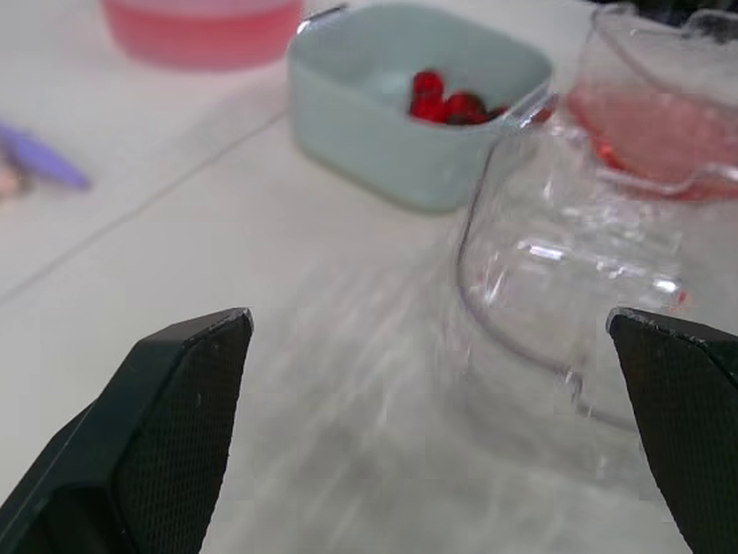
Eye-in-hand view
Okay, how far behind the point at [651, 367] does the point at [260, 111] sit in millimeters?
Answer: approximately 297 mm
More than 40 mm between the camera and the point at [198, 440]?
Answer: yes
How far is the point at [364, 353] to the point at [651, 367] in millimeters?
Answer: approximately 166 mm
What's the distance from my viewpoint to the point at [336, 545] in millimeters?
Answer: approximately 185 mm
